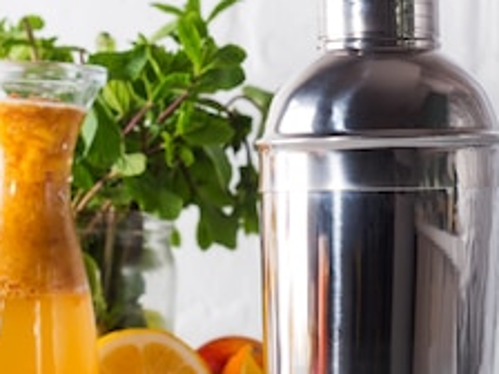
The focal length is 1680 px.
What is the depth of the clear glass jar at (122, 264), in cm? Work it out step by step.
Edges: (128, 210), (128, 329)
Physical size ≈ 8.1 cm
Size in pixels = 329 − 210 = 119 px
Depth = focal length × physical size ÷ size in pixels = 1680 × 8.1 ÷ 119 = 114.4 cm
